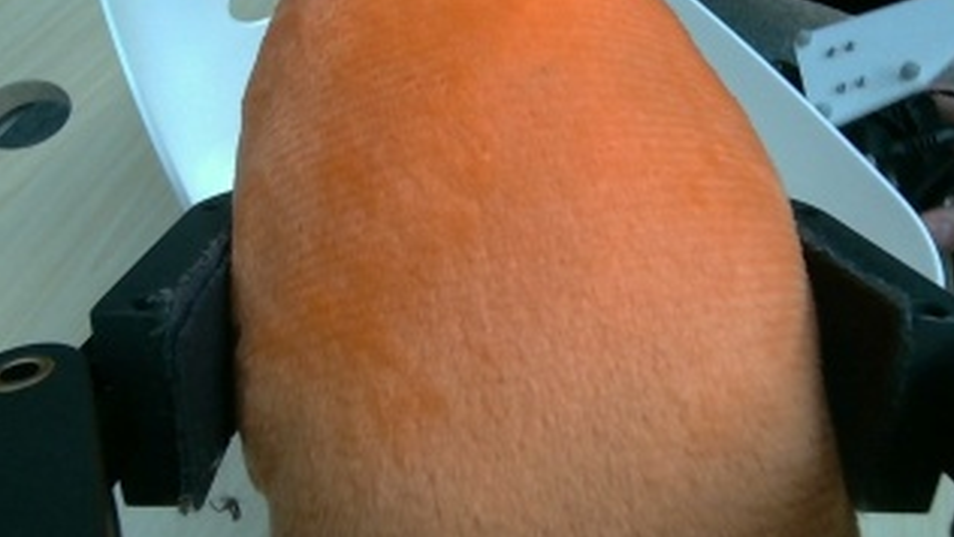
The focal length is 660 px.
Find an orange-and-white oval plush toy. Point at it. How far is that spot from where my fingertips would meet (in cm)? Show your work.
Where the fingertips would meet: at (496, 230), depth ≈ 11.4 cm
Orange-and-white oval plush toy: at (526, 357), depth ≈ 5.9 cm
Ahead = object depth − fingertip depth = 5.9 − 11.4 = -5.5 cm
Right of the fingertips ≈ -0.2 cm
Down from the fingertips ≈ 0.8 cm
Total distance = √(ahead² + right² + down²) = √((-5.5)² + (-0.2)² + 0.8²) = 5.6 cm
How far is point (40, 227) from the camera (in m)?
0.321
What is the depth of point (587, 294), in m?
0.061
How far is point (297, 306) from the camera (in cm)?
6.7
